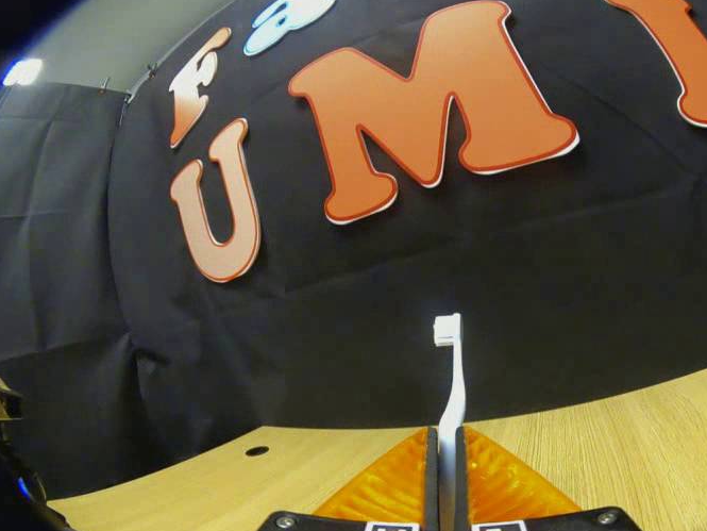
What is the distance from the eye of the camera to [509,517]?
0.206ft

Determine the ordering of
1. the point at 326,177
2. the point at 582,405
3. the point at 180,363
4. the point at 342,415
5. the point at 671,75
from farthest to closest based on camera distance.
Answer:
the point at 180,363 → the point at 342,415 → the point at 326,177 → the point at 582,405 → the point at 671,75

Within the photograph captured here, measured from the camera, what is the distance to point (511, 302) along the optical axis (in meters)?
0.421

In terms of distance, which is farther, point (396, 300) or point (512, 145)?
point (396, 300)

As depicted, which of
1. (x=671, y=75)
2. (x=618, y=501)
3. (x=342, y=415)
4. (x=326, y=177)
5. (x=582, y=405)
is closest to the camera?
(x=618, y=501)

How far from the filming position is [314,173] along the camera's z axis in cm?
54.1

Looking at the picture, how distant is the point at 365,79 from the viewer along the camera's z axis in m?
0.459

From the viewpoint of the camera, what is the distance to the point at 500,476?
8.7cm

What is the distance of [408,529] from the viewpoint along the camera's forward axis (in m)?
0.060

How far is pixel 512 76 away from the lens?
35.0 centimetres

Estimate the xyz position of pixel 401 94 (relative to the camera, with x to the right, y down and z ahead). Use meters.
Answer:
(0.053, -0.282, 0.435)

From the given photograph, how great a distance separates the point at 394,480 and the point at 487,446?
0.140 ft

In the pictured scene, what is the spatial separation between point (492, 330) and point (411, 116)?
365 mm

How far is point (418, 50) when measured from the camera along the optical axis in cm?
40.7

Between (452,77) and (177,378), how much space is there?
37.49 inches

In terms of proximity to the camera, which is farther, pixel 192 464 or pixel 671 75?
pixel 192 464

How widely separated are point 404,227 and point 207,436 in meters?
0.799

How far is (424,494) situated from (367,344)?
47.8 centimetres

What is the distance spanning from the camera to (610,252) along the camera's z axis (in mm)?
338

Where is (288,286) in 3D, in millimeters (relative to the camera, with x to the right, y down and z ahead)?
(-120, 42, 617)

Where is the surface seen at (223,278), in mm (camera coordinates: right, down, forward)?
(-287, 27, 710)

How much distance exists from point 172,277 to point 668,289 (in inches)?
41.10

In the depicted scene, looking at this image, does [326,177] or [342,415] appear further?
[342,415]
